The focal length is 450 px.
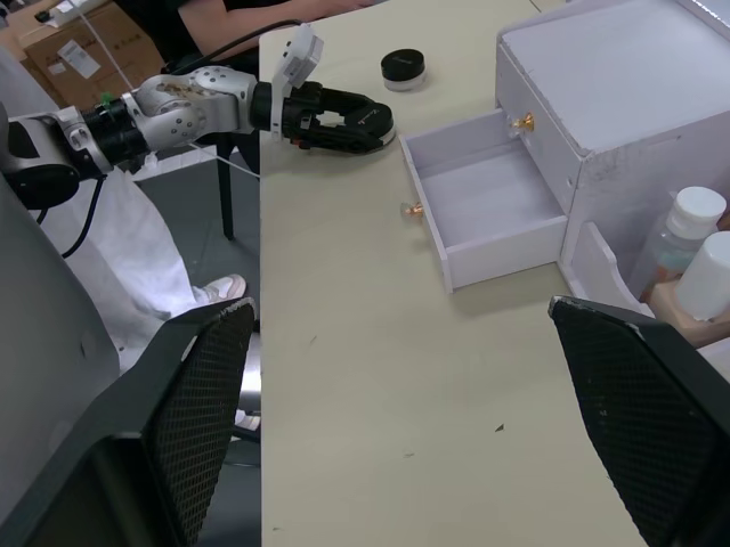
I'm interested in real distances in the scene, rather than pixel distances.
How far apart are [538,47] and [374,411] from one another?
28.7 centimetres

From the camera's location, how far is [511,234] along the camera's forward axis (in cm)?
30.7

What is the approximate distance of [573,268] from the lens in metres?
0.325

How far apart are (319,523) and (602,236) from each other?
0.262 m

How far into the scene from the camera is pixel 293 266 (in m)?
0.393

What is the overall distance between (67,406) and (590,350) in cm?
28.2

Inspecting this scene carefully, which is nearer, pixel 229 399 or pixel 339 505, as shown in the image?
pixel 229 399

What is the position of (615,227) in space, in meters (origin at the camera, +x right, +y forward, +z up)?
(0.168, 0.300, 0.028)

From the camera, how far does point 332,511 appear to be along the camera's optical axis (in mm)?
275

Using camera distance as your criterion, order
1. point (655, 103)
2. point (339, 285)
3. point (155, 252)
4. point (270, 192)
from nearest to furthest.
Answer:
point (655, 103) → point (339, 285) → point (270, 192) → point (155, 252)

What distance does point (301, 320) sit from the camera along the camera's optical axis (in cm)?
35.9

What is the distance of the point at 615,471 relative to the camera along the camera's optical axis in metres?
0.082

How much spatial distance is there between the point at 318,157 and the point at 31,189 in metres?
0.256

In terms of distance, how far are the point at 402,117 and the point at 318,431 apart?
1.129 ft

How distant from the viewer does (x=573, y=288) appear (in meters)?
0.322

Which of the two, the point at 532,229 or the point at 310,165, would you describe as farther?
the point at 310,165

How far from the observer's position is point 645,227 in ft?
0.997

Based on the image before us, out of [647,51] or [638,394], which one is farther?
[647,51]

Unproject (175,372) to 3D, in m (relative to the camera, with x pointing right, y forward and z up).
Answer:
(-0.028, 0.066, -0.015)

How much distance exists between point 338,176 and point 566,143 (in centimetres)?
23.5

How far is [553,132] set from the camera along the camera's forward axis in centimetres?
28.8

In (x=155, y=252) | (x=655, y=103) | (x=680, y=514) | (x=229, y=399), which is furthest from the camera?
(x=155, y=252)

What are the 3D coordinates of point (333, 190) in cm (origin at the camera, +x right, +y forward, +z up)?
(-3.0, 44.2, 7.6)
